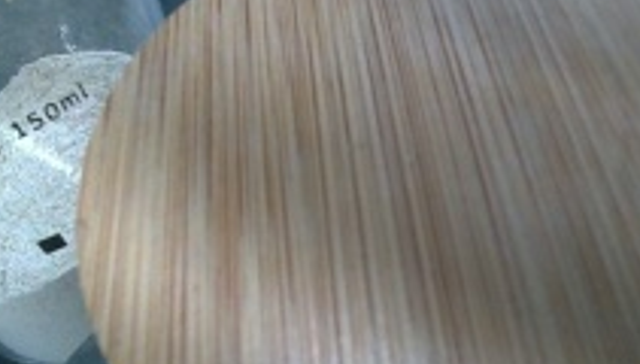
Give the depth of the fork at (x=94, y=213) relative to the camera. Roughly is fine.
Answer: not found
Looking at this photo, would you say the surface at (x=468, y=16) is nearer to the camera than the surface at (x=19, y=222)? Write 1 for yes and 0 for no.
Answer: 1
